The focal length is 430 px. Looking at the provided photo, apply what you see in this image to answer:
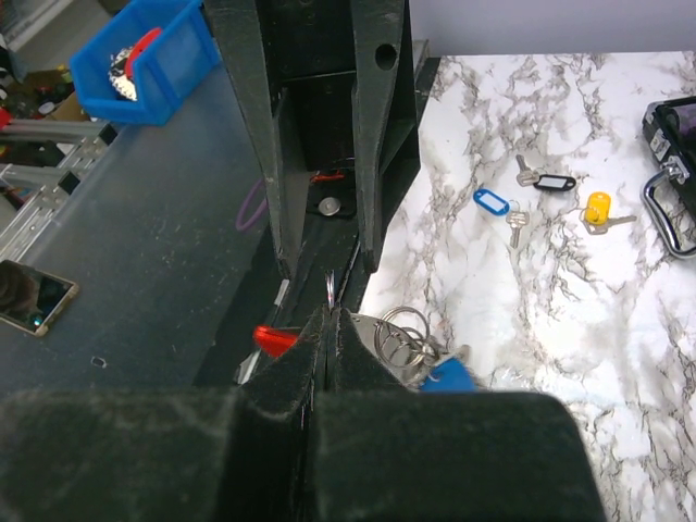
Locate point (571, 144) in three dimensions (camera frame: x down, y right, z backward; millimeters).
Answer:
(-150, 277, -531)

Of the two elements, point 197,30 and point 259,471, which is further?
point 197,30

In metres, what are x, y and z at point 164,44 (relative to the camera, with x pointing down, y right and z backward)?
(-0.363, -0.308, -0.700)

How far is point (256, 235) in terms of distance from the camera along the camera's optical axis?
55.6cm

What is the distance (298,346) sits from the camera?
10.8 cm

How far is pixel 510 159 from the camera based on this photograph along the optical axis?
1.770 ft

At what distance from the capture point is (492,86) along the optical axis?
0.62 metres

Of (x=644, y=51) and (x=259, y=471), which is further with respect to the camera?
(x=644, y=51)

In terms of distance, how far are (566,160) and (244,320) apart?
43.2 centimetres

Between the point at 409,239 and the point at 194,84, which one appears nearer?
the point at 409,239

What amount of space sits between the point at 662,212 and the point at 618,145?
0.12 meters

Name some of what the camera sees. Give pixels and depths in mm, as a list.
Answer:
- blue-tagged key [492, 201]: 506 mm
- black-tagged key [555, 183]: 492 mm
- yellow-tagged key [596, 204]: 470 mm
- blue tag [444, 376]: 402 mm

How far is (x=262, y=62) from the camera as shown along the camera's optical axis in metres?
0.16

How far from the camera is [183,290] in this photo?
1.749 ft

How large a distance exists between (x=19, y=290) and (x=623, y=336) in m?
0.73

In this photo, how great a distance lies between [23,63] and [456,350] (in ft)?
6.66

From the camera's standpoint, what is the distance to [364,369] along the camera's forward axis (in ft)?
0.30

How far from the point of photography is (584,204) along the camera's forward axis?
1.573 ft
